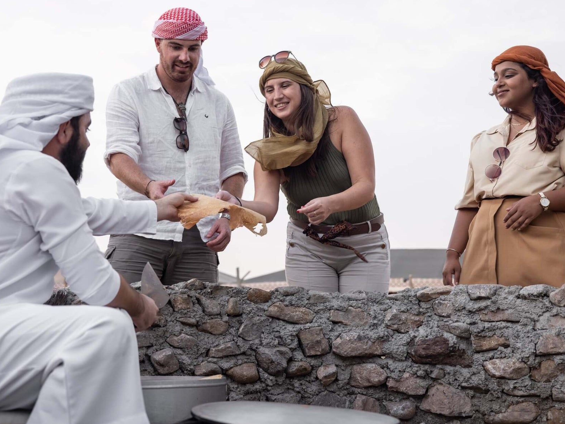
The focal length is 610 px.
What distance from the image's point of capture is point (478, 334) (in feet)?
10.7

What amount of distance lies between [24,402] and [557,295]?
257 centimetres

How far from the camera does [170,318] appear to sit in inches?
129

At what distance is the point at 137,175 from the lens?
129 inches

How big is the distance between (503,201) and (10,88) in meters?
2.45

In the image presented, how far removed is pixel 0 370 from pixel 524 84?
2.94 meters

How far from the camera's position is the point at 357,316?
338cm

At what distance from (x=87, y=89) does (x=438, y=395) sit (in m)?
2.28

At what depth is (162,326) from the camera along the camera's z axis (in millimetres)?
3256

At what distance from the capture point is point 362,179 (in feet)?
10.6

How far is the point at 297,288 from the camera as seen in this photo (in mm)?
3407

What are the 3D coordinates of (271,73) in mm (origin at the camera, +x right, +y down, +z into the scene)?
(-64, -771, 3434)

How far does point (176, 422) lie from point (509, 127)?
8.04 feet

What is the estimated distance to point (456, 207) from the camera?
3666 millimetres

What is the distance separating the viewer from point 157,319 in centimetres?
323

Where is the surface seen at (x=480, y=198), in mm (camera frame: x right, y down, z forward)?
(1114, -75, 3474)

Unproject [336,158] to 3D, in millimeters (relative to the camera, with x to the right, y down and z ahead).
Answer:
(297, -293, 3367)

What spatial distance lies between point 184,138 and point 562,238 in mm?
2130
